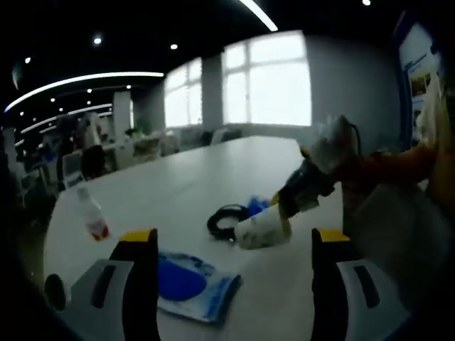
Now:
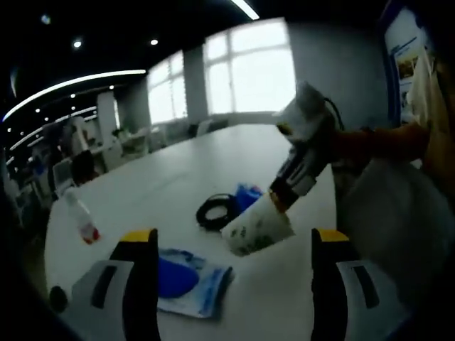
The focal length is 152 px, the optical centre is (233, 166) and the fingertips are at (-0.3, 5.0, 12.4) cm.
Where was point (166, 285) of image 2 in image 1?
[172, 288]
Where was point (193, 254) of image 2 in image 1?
[202, 261]
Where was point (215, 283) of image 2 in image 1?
[222, 290]
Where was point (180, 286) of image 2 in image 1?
[187, 290]
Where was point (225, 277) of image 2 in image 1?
[233, 285]
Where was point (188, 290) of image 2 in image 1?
[195, 295]
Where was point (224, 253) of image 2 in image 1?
[233, 262]
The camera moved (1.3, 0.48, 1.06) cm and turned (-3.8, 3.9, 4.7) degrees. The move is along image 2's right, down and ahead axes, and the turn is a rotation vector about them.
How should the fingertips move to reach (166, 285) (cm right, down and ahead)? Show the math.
Same point in image 1: (172, 288)
Lens distortion: too large to triangulate
Estimated depth ≈ 16.6 cm
Right of the camera ≈ -10.9 cm
Down from the camera ≈ 19.2 cm
From the fingertips = (right, down, depth) - fingertips = (-10.9, 19.2, 16.6) - (-0.3, 5.0, 12.4) = (-10.6, 14.2, 4.2) cm
Would closing now pinch that exact spot? no
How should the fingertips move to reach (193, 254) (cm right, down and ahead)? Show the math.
Same point in image 1: (202, 261)
Lens distortion: too large to triangulate
Estimated depth ≈ 23.9 cm
Right of the camera ≈ -7.6 cm
Down from the camera ≈ 16.4 cm
From the fingertips = (right, down, depth) - fingertips = (-7.6, 16.4, 23.9) - (-0.3, 5.0, 12.4) = (-7.3, 11.4, 11.5) cm
Would closing now pinch that exact spot? no
